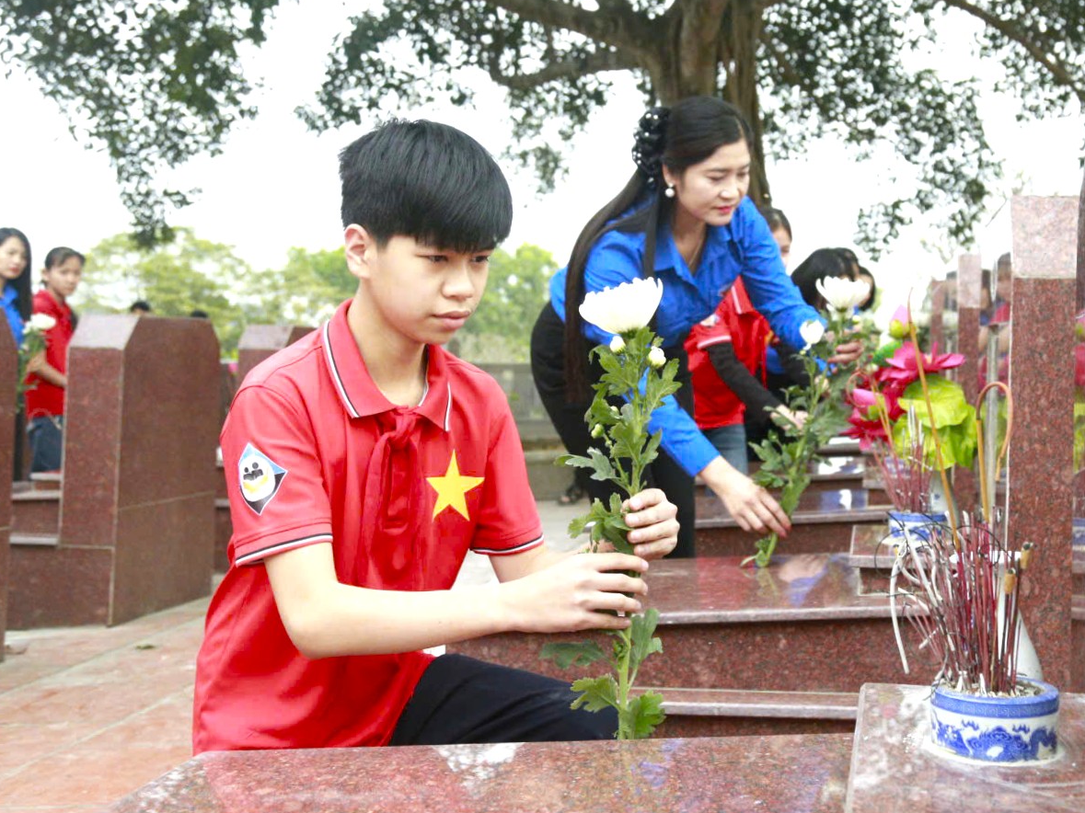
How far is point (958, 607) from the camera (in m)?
1.782
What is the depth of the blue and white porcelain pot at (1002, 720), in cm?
166.7
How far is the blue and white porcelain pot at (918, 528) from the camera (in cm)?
262.3
